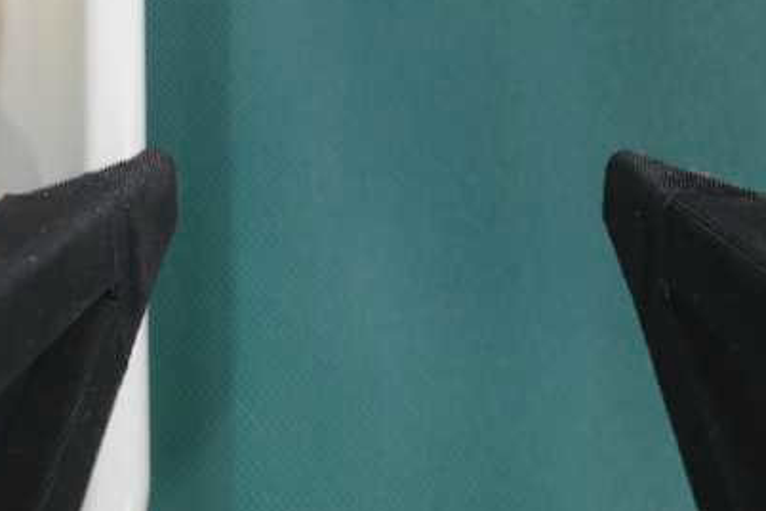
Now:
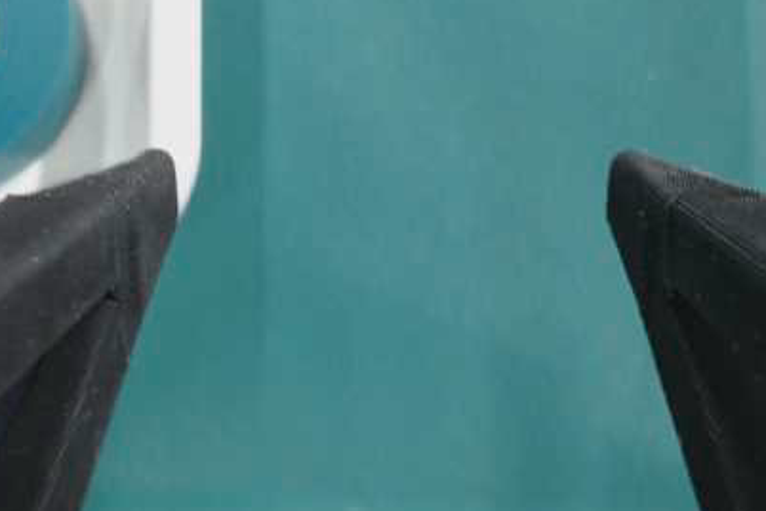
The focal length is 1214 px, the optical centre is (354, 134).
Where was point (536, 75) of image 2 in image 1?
[549, 307]
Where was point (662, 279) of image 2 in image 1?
on the gripper
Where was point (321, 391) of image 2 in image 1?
out of view
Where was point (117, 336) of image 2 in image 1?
on the gripper
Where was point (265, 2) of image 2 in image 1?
[228, 217]
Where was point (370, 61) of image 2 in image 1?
[353, 292]
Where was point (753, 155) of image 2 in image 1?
out of view
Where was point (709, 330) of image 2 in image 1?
on the gripper
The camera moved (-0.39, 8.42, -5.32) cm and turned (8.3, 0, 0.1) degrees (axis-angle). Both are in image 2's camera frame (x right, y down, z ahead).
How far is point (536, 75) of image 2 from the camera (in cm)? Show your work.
Match in image 1: (549, 307)
Lens distortion: small
Without the rotation = (549, 307) rotated by (-8.3, 0, -0.1) degrees = (556, 491)
Shift in y = 491 − 75 = 416 px
Pixels from centre = 491 − 134 = 357 px
Depth = (focal length × move down − pixels from centre × move ahead) / shift = (1214 × 8.42 − 357 × (-5.32)) / 416 = (10221.88 − (-1899.24)) / 416 = 12121.12 / 416 = 29.1 cm
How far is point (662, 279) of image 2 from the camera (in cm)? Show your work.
Match in image 1: it moves with the camera, so can't triangulate
Estimated depth ≈ 14.1 cm
